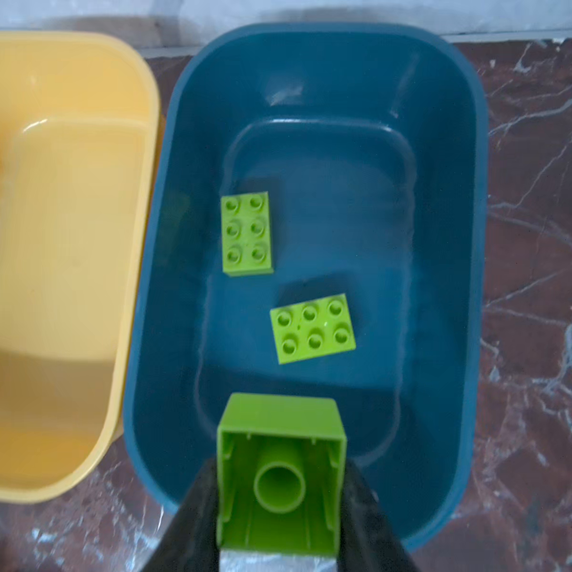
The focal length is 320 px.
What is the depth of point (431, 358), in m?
0.18
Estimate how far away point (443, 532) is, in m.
0.20
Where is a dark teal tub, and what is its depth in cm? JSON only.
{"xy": [470, 208], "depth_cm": 15.4}
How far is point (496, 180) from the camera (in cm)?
21.7
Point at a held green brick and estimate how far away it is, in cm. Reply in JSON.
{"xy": [277, 416], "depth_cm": 8.7}
